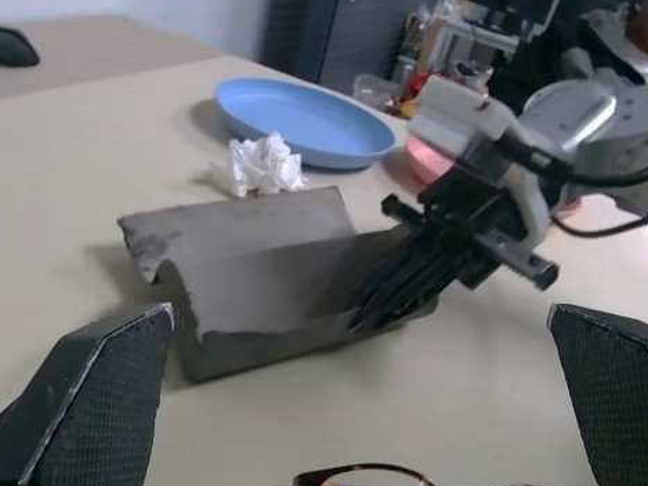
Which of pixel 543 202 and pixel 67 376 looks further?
pixel 543 202

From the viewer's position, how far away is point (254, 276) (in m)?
0.28

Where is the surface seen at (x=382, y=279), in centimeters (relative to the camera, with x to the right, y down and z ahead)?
(3.1, 2.0, 29.3)

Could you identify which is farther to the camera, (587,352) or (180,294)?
(180,294)

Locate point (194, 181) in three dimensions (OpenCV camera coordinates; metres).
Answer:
(-0.104, -0.049, 0.438)

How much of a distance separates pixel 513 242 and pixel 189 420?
0.591ft

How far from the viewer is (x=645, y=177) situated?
0.905ft

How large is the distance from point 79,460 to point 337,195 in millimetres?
324

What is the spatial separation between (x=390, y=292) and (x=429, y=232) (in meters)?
0.04

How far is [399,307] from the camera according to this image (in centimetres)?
29.8

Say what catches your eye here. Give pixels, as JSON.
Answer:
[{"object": "grey open glasses case", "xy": [263, 279]}]

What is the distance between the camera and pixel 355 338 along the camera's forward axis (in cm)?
30.4

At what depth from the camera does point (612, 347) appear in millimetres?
83

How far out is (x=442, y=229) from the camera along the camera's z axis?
29.0cm

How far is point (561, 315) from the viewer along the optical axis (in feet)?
0.33

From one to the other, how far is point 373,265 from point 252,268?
72mm

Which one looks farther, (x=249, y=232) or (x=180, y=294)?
(x=249, y=232)

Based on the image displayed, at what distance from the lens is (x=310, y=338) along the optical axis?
276 mm
